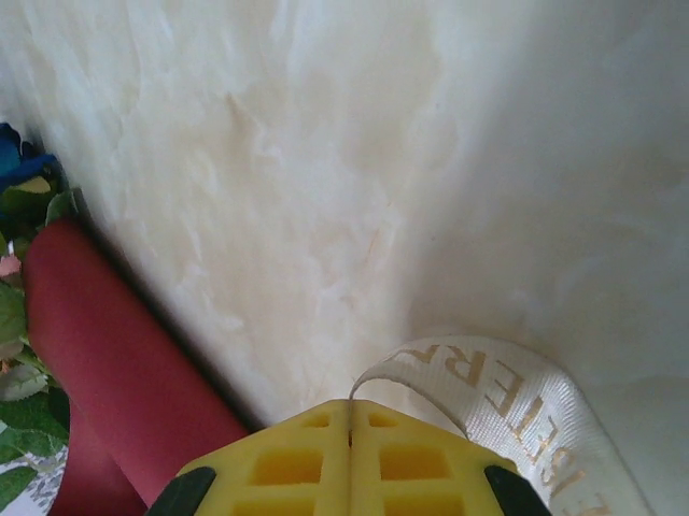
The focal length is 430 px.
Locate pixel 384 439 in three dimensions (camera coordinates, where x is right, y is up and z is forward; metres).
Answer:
(0.007, -0.030, 0.072)

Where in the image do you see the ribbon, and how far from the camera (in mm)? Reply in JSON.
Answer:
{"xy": [506, 403], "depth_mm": 87}

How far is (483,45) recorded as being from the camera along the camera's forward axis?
0.068 meters

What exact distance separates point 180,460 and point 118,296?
0.083 metres

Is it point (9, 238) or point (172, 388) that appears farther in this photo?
point (9, 238)

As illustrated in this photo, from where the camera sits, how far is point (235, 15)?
9.9 cm

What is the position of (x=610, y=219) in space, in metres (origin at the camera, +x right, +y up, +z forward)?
(0.043, 0.007, 0.067)

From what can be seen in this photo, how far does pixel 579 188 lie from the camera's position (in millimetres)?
68

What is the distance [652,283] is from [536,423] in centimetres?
3.7

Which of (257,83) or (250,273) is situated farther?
(250,273)

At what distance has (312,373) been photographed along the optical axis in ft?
0.487

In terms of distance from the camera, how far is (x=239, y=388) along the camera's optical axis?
19.7 centimetres

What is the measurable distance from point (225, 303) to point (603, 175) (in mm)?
138

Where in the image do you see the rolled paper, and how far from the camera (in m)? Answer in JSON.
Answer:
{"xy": [108, 366], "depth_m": 0.180}

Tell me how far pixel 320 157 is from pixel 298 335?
0.066 meters

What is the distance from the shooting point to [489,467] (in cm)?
6.3

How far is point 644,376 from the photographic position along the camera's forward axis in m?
0.075

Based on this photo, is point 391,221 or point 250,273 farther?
point 250,273

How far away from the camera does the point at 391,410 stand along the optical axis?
8.3 cm

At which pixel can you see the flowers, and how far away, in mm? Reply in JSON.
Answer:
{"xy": [13, 323], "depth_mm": 196}
